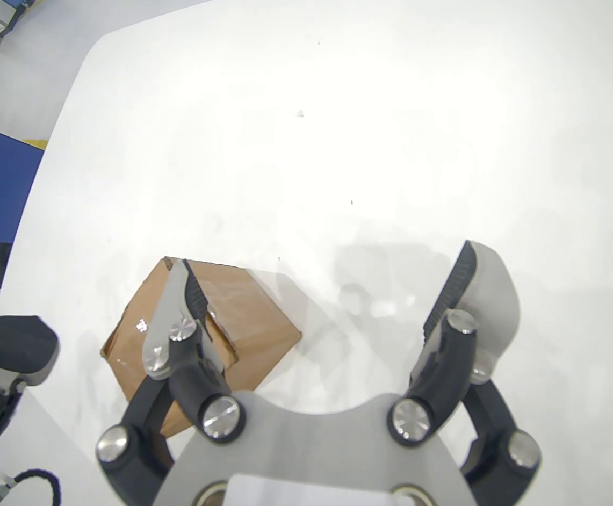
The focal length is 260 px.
How much distance separates the camera from the surface at (181, 465)?
=> I'd say 5.2 centimeters.
How much distance separates the camera from the surface at (302, 166)?
=> I'd say 22.9 centimeters.
How much distance separates the camera from the surface at (417, 106)?
=> I'd say 19.8 centimeters.
How much distance separates the camera from the surface at (129, 131)?
=> I'd say 34.4 centimeters.
How much distance separates the camera from the surface at (493, 62)?
=> I'd say 18.0 centimeters.
